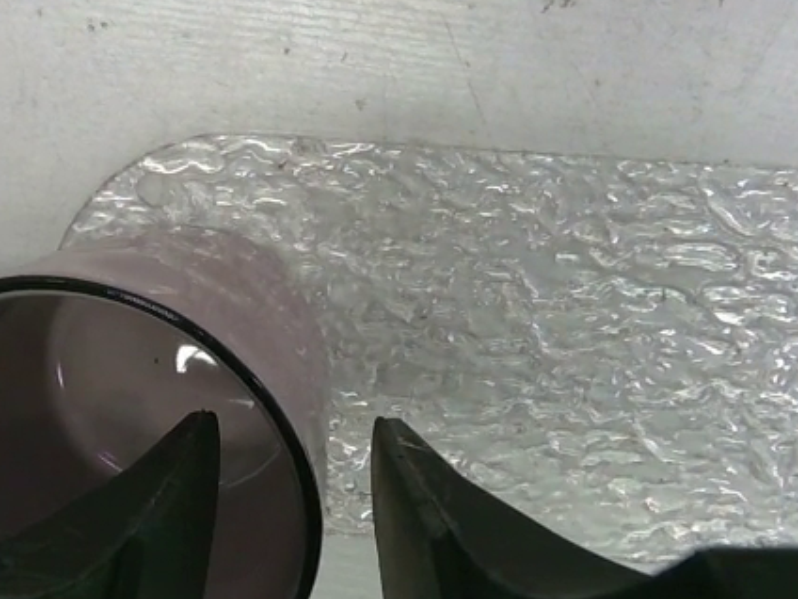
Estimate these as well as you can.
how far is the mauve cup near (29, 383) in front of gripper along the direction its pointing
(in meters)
0.032
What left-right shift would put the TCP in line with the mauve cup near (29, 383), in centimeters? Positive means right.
-6.8
